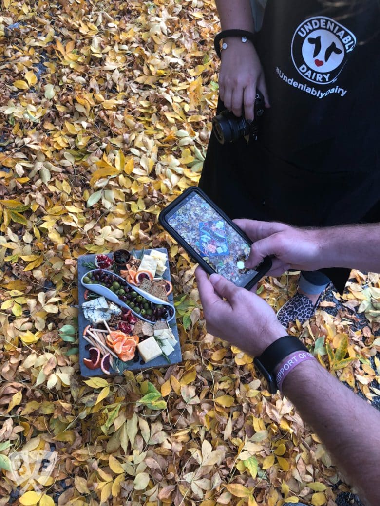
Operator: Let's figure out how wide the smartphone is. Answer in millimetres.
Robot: About 70 millimetres.
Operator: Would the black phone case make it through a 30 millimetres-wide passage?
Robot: no
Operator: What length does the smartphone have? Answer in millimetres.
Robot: It measures roughly 153 millimetres.
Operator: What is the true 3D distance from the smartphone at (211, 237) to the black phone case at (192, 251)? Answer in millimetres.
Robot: 33 millimetres or so.
